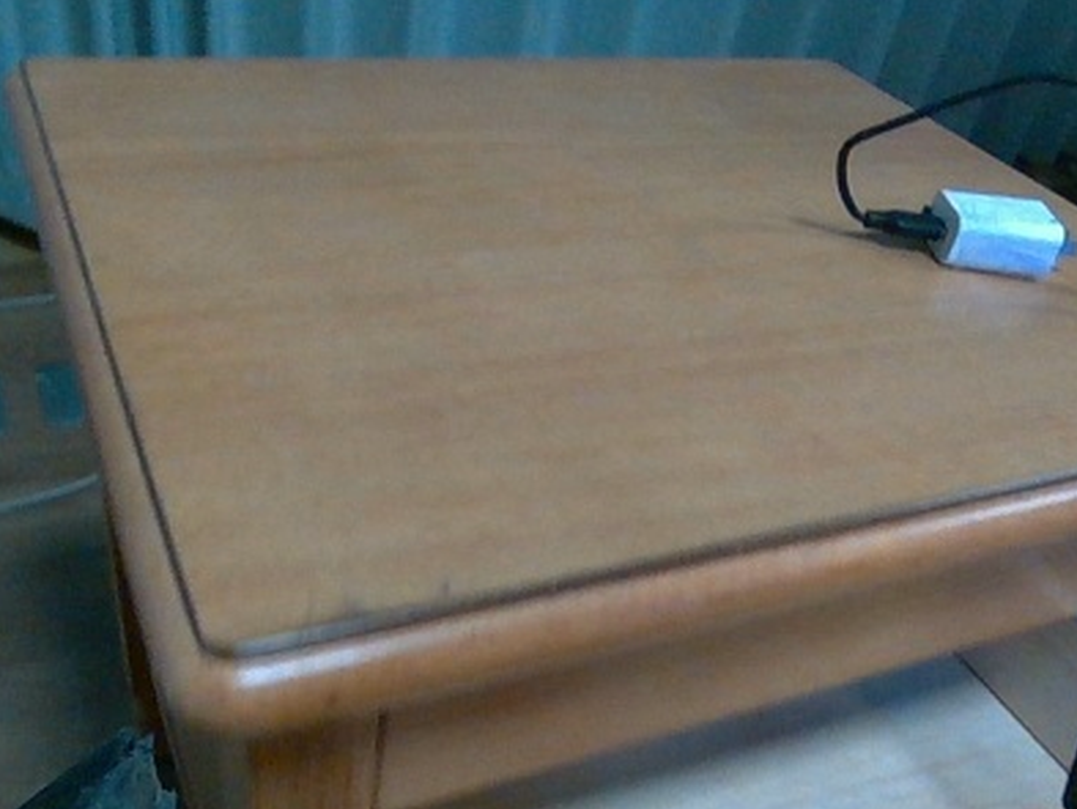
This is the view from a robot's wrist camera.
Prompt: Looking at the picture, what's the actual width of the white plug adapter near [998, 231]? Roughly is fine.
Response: around 33 mm

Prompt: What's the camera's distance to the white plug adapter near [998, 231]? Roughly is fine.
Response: around 476 mm

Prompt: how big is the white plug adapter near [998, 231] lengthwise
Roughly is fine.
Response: around 56 mm

